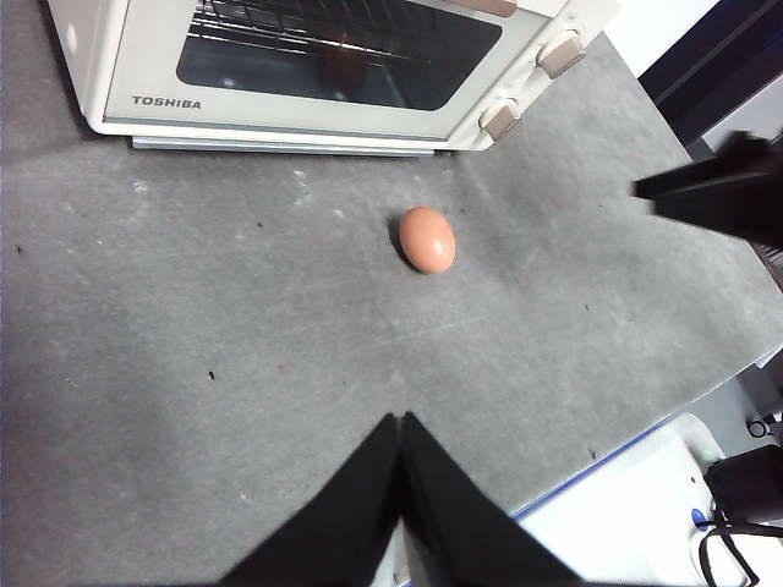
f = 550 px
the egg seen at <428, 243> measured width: 0.047 meters.
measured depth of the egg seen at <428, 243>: 0.454 meters.
